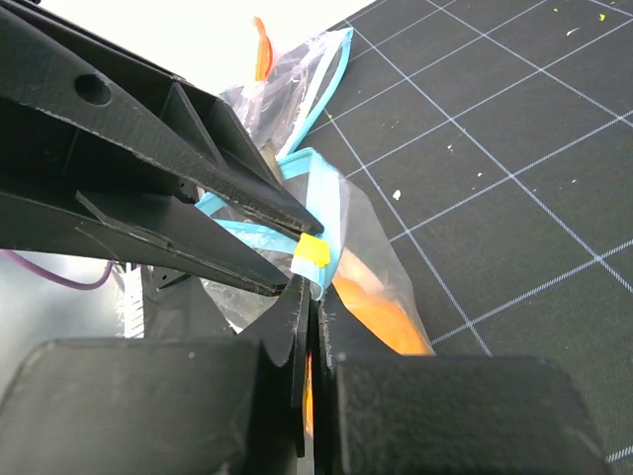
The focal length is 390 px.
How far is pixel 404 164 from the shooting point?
41.2cm

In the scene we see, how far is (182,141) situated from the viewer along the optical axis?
0.387 ft

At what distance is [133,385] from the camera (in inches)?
1.26

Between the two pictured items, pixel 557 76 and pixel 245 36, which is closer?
pixel 557 76

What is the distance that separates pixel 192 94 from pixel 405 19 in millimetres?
515

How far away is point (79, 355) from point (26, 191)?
11.2 cm

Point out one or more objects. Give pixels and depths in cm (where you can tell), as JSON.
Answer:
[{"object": "zipper", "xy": [325, 189], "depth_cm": 15.8}, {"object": "orange food", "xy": [381, 322]}]

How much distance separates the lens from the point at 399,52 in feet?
1.721

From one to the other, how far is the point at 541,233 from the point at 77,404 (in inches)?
13.82

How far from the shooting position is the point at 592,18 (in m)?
0.425

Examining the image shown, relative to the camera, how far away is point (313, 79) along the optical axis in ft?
1.627

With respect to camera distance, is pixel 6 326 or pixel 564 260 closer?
pixel 564 260

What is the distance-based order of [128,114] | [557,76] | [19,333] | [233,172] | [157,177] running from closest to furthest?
[128,114]
[233,172]
[157,177]
[557,76]
[19,333]

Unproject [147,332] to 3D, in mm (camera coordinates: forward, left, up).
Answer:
(411, 182, -102)

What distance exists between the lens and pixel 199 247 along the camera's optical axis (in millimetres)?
135

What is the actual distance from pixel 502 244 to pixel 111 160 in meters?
0.296

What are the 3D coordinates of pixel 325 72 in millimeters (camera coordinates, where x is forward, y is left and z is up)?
(495, -10, 210)

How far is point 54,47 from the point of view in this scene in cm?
10.0
